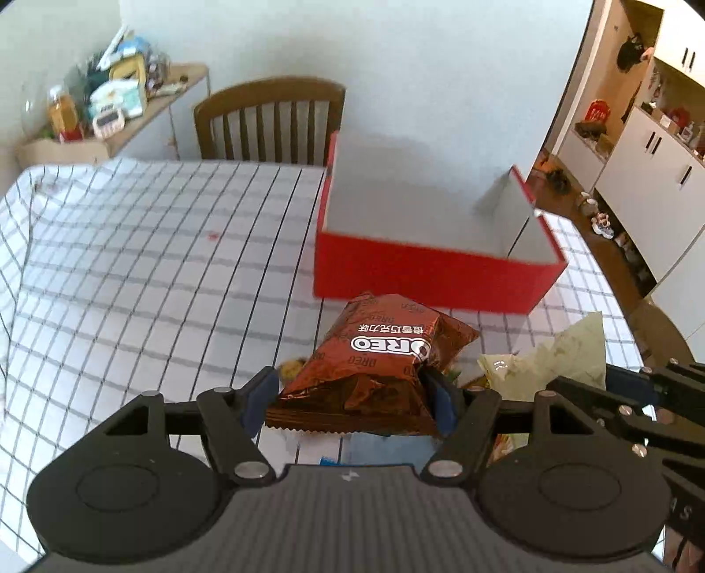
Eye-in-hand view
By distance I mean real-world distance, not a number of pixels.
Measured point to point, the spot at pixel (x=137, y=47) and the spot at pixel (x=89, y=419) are 1079 millimeters apart.
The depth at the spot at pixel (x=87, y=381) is 279 millimeters.
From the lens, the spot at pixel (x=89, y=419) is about 254 millimeters away.
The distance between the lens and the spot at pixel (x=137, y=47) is 661 millimeters.
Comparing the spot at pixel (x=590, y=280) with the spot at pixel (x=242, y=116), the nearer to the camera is the spot at pixel (x=590, y=280).
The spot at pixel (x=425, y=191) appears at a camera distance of 491 millimeters.
